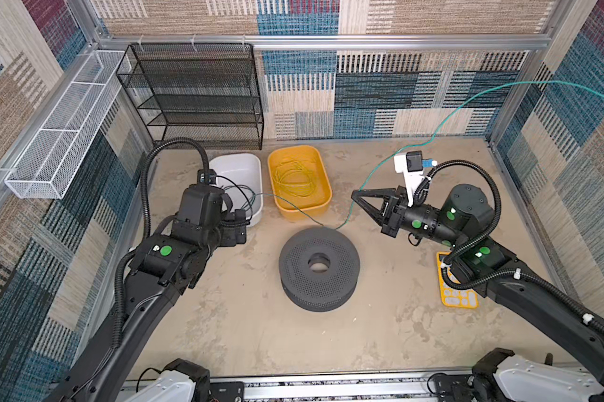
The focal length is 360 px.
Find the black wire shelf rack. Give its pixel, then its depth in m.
(194, 96), 1.130 m
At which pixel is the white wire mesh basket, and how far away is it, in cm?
(46, 170), 70.9 cm
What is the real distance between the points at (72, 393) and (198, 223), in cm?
24.1
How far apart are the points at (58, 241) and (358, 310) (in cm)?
71.4
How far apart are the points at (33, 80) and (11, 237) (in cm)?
32.3
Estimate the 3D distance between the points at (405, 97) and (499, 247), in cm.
69.4
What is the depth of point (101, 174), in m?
0.978
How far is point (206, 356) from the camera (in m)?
0.801
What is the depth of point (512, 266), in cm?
55.5
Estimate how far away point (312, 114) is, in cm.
119.7
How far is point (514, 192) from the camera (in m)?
1.157
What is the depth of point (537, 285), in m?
0.509
